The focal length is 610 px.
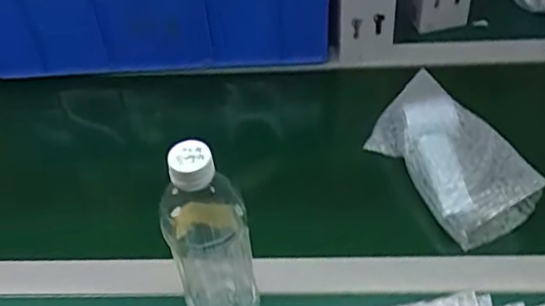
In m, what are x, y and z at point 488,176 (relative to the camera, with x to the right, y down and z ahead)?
(0.216, 0.024, 0.610)

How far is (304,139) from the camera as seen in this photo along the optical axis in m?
0.946

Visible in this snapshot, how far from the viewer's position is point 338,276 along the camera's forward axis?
1.984 ft

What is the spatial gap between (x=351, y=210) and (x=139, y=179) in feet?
1.464

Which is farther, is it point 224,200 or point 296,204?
point 296,204

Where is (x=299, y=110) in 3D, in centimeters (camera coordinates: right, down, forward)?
(3.9, -6.3, 90.2)

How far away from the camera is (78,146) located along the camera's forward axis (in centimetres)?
106.4

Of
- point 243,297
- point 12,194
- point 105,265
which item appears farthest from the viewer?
point 12,194

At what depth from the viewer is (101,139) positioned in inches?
42.00

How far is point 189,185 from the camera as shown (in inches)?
16.22

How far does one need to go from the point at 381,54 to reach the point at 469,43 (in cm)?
12.3

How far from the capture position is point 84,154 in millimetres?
1091

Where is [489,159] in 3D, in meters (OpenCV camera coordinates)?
(0.221, 0.007, 0.619)

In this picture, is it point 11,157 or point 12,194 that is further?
point 12,194

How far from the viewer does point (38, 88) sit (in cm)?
85.9

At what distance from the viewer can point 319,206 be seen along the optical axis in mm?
990

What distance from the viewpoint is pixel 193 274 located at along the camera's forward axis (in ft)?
1.957

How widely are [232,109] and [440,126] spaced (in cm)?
35.4

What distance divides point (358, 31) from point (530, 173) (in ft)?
0.966

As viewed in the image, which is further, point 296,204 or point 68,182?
point 68,182

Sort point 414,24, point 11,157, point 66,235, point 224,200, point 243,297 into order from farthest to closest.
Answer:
point 66,235, point 11,157, point 414,24, point 243,297, point 224,200

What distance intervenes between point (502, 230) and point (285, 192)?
44.0cm

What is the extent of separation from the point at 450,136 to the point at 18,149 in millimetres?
730
